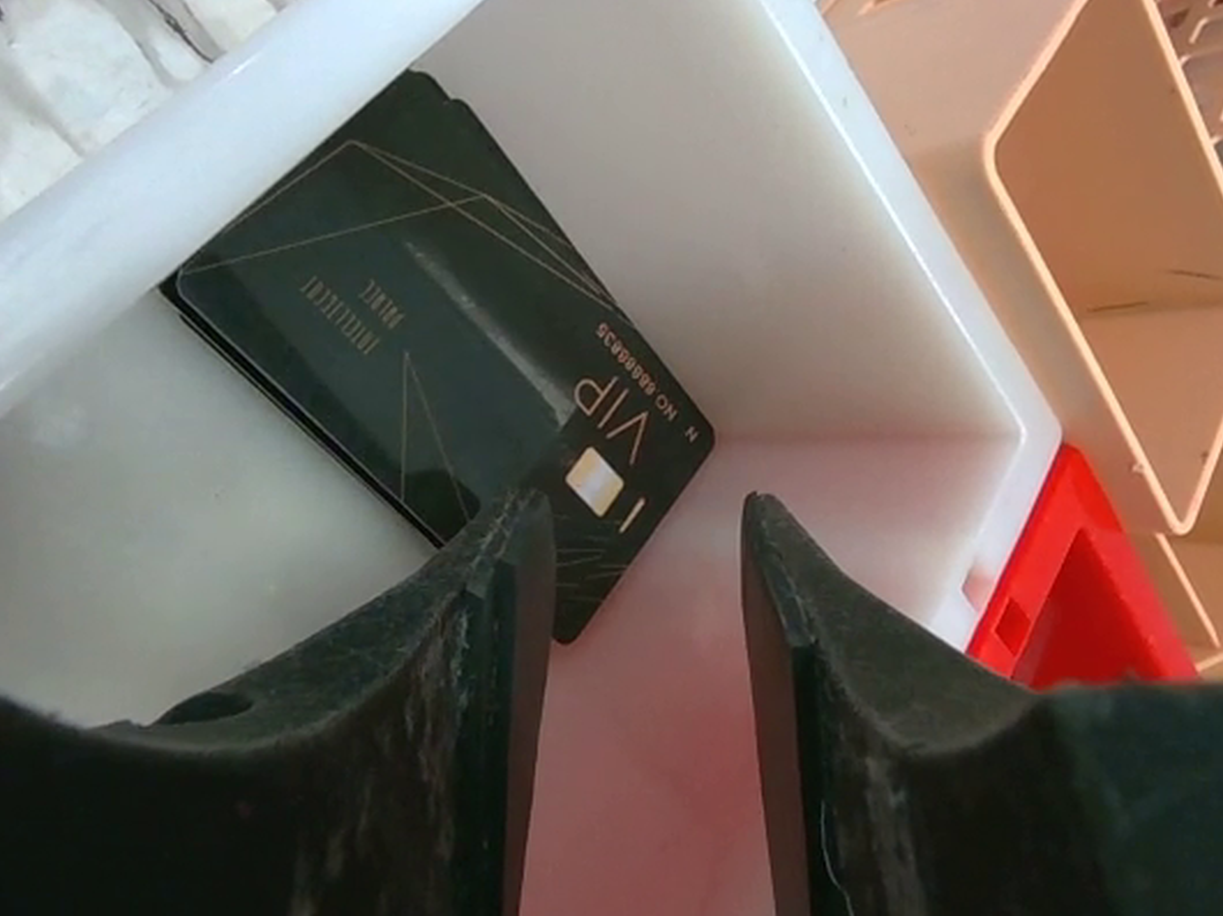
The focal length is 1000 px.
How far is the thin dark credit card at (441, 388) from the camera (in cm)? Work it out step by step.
Physical span ≈ 5.6 cm
Edges: (357, 472), (578, 252)
Apparent span = sqrt((578 - 357)^2 + (472 - 252)^2) = 312 px
Distance = focal length * physical span / apparent span = 1000 * 5.6 / 312 = 17.9 cm
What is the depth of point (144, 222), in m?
0.079
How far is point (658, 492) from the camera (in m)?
0.197
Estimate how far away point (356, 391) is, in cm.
16.0
